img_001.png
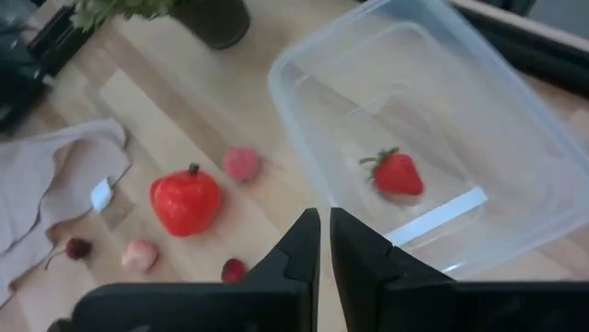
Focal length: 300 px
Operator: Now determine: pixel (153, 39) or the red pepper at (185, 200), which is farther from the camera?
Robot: Pixel (153, 39)
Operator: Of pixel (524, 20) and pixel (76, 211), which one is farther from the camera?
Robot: Pixel (76, 211)
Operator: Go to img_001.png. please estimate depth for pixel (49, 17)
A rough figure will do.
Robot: About 484 mm
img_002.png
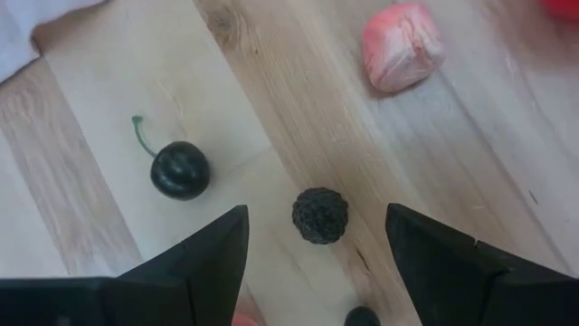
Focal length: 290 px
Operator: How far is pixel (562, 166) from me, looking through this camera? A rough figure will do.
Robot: About 111 mm
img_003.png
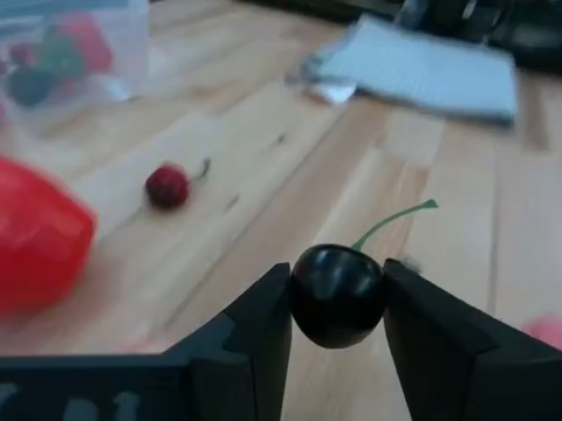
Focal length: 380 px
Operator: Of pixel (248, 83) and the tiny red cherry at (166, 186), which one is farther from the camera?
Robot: Pixel (248, 83)
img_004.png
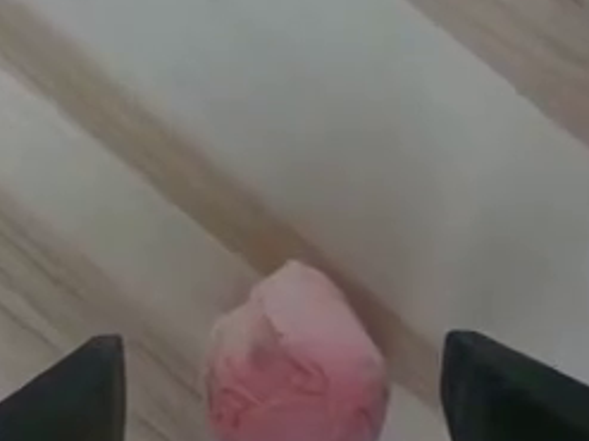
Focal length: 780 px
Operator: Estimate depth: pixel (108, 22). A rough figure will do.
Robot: About 109 mm
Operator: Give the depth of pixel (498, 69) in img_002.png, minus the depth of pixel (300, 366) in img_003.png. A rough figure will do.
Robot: -27 mm
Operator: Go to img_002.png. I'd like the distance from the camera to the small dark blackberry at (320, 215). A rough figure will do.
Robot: About 117 mm
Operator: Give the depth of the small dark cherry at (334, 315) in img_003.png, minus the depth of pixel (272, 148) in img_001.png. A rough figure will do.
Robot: -198 mm
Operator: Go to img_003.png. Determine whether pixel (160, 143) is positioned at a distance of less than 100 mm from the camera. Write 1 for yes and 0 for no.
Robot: 0
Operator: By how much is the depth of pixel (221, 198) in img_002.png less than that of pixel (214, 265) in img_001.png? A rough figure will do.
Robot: 132 mm
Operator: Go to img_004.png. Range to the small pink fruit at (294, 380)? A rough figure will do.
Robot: About 105 mm
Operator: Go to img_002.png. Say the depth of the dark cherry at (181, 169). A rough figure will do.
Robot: About 124 mm
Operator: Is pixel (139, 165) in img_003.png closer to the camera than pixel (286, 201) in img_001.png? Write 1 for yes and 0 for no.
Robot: 1
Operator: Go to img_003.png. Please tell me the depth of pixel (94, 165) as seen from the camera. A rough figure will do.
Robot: About 226 mm
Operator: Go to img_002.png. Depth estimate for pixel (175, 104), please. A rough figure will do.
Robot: About 143 mm
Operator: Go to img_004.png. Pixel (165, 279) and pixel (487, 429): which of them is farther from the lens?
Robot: Pixel (165, 279)
